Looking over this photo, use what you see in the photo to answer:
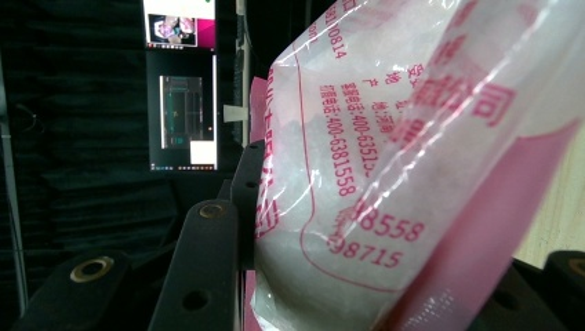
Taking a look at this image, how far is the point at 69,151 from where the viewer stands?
7.018 ft

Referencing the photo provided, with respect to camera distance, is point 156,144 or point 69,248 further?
point 69,248

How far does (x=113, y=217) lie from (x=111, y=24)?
1382 mm

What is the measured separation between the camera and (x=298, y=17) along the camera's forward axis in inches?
52.64

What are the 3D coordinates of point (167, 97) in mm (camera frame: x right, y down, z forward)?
(-810, -446, 1937)

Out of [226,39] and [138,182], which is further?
[138,182]

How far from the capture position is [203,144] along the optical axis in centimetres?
199.0

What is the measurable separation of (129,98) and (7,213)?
1199 mm

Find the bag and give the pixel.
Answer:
(414, 159)

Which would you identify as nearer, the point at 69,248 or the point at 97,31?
the point at 97,31

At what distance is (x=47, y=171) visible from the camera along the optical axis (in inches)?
84.13

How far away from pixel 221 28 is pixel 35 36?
1261mm

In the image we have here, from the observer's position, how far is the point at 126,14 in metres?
2.034

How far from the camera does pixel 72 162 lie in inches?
84.78

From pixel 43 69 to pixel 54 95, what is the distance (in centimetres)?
18.0

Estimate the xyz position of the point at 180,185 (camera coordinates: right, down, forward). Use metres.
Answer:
(-0.795, 0.139, 2.114)

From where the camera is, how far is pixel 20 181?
6.946 ft

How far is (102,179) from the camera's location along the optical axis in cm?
220.3
